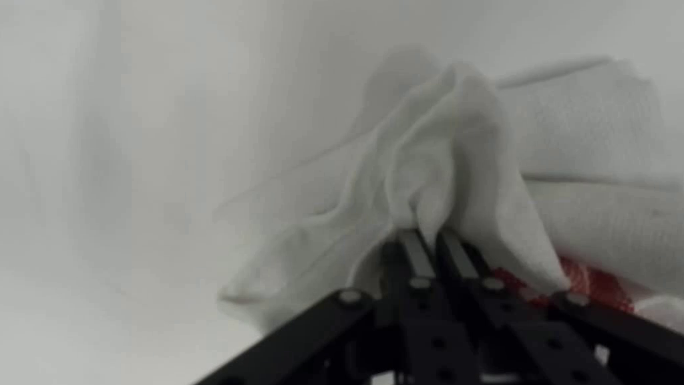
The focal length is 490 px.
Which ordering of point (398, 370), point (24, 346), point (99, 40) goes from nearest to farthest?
point (398, 370), point (99, 40), point (24, 346)

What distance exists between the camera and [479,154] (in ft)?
0.515

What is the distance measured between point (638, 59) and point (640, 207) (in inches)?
1.78

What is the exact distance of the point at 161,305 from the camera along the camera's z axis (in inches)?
8.47

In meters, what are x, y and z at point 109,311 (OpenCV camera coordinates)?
(-0.106, 0.054, 0.220)

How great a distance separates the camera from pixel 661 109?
0.513ft

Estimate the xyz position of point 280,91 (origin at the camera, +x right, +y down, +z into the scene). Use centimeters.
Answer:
(-2.2, -3.5, 17.2)

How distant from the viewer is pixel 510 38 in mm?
155

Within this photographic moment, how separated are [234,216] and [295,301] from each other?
0.137 feet

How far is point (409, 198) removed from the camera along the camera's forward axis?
161 mm

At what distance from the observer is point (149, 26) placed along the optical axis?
0.554ft

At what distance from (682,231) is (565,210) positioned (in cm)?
3.4

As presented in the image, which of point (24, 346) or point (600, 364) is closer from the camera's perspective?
point (600, 364)

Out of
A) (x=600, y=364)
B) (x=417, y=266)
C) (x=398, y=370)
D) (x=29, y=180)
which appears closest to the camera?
(x=600, y=364)

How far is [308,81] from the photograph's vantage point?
6.65 inches

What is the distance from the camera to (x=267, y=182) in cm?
18.5

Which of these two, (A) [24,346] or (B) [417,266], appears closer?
(B) [417,266]

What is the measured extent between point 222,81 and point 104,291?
4.47 inches

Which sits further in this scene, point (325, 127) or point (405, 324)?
point (325, 127)

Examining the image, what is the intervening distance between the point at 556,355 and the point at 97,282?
7.55 inches

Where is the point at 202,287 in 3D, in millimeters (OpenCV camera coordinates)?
(-60, 41, 209)

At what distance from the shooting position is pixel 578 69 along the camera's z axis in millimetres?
160

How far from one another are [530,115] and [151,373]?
203 mm
